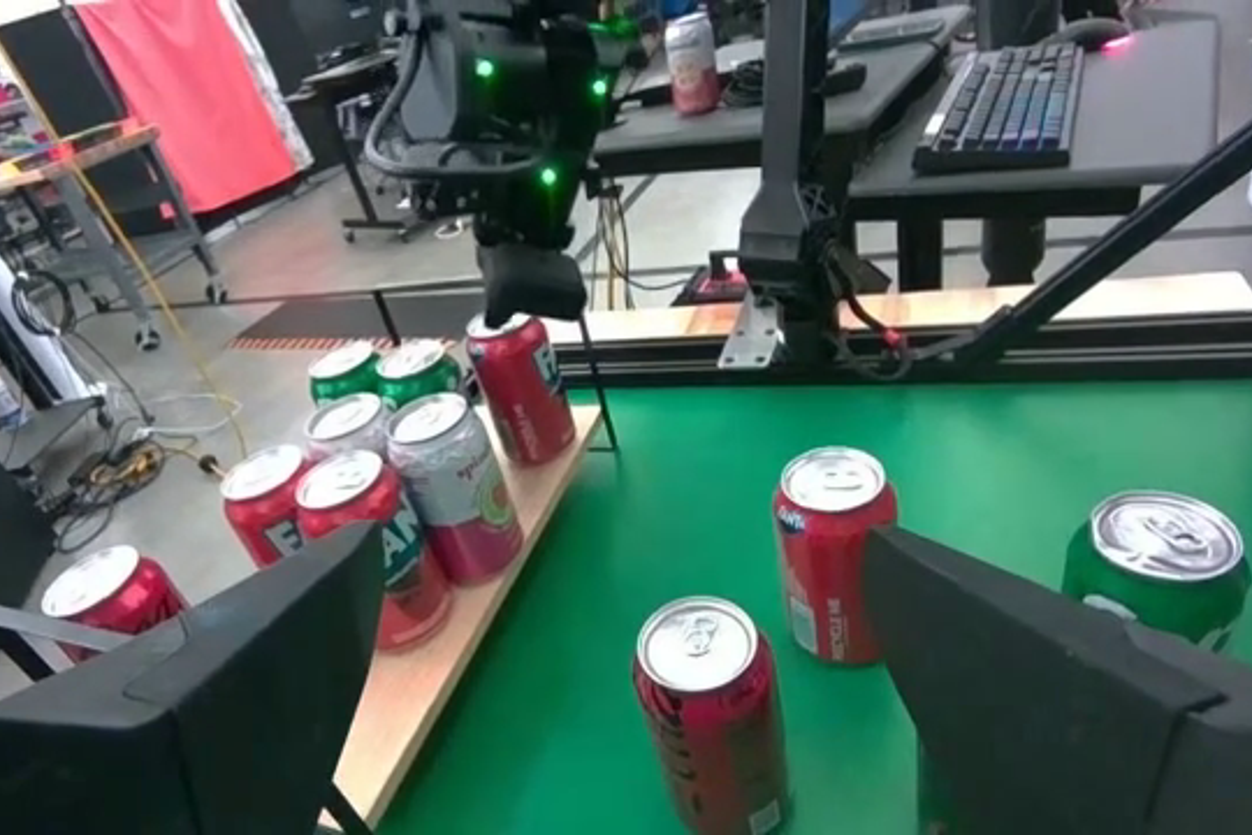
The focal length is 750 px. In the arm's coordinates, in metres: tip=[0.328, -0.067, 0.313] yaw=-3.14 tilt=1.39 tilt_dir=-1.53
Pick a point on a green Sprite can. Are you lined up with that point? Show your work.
Green Sprite can: at (1155, 560)
Spot straight below the gripper: below the image
Gap right in the image: about 0.207 m
Gap up in the image: about 0.154 m
Image right, in the arm's axes = (cos(yaw), sin(yaw)) = (cos(-3.14), sin(-3.14)) = (-1.000, -0.002)
Image up, in the arm's axes = (-sin(yaw), cos(yaw)) = (0.002, -1.000)
Move = gap right * image right + gap up * image up = 0.207 * (-1.000, -0.002) + 0.154 * (0.002, -1.000) = (-0.207, -0.154) m
New position = tip + move = (0.328, -0.067) + (-0.207, -0.154) = (0.121, -0.221) m
Length of the move = sqrt((-0.207)^2 + (-0.154)^2) = 0.258 m
Lined up (within 0.02 m)? 0.258 >= 0.02, so no
